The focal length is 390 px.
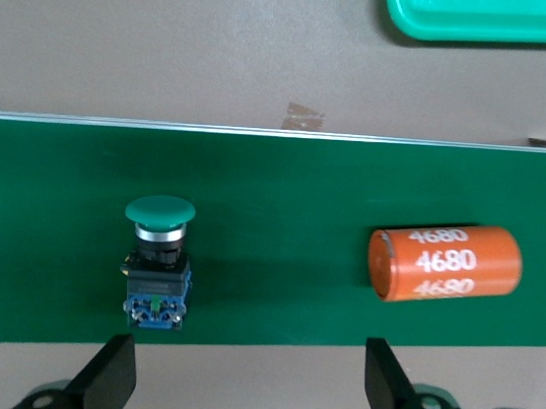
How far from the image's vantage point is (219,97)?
29.3 centimetres

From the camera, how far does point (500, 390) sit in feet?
1.30

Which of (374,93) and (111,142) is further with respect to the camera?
(374,93)

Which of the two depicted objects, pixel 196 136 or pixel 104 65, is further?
pixel 104 65

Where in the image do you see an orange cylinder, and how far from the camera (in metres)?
(445,264), 0.234 metres

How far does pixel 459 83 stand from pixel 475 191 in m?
0.10

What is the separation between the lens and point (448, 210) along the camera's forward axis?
258mm

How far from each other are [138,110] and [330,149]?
149 mm

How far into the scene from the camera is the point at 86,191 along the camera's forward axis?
23.4 centimetres

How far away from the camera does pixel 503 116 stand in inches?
12.26

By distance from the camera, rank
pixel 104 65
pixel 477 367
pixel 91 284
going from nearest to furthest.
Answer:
pixel 91 284, pixel 104 65, pixel 477 367

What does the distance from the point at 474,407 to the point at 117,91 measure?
0.45 meters

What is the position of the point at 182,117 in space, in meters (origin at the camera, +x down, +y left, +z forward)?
(-0.065, 0.068, 0.295)

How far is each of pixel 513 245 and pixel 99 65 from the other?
0.30m

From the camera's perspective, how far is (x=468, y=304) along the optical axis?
0.28m

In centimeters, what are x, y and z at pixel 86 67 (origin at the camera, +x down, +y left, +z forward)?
(-9.8, 13.3, 28.0)

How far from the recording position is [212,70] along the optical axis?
28.7 centimetres

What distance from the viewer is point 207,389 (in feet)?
1.21
